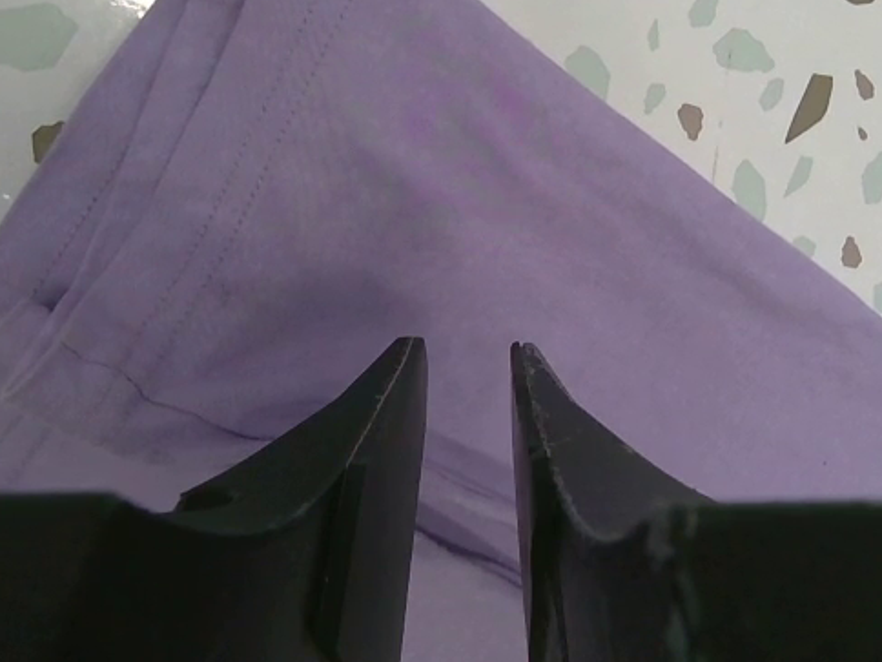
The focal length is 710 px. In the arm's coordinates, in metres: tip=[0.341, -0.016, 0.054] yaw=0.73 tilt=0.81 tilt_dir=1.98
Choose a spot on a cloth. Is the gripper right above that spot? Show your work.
Cloth: at (321, 161)
Going straight down, the gripper lands at: (420, 318)
Gap right in the picture ≈ -0.026 m
Gap up in the picture ≈ 0.040 m
Picture right, in the arm's axes = (cos(yaw), sin(yaw)) = (cos(0.73), sin(0.73)) = (0.745, 0.667)
Picture up, in the arm's axes = (-sin(yaw), cos(yaw)) = (-0.667, 0.745)
Move = gap right × picture right + gap up × picture up = -0.026 × (0.745, 0.667) + 0.040 × (-0.667, 0.745) = (-0.046, 0.012) m
Target = tip + move = (0.341, -0.016) + (-0.046, 0.012) = (0.295, -0.004) m
Length of the move = √((-0.046)² + 0.012²) = 0.048 m
Lined up (within 0.02 m)? 0.048 ≥ 0.02, so no
